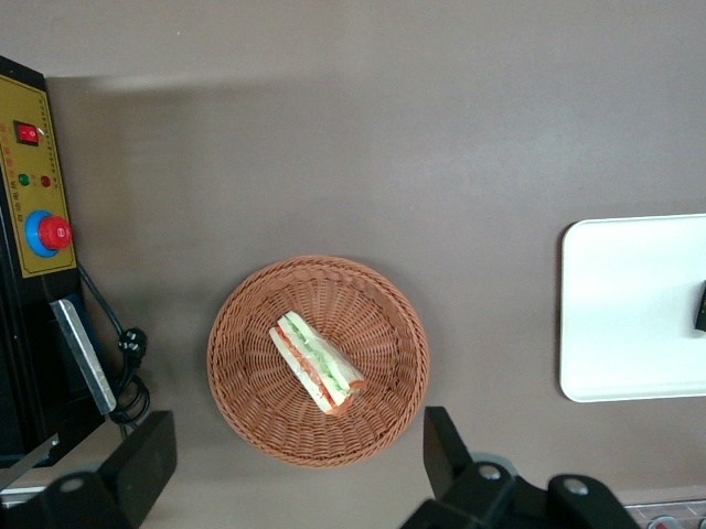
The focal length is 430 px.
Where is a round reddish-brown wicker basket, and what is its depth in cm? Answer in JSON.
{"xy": [248, 332], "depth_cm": 59.8}
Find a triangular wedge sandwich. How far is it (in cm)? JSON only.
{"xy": [318, 362], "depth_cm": 52.9}
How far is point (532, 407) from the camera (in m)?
0.631
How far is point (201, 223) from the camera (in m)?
0.593
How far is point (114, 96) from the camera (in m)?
0.571
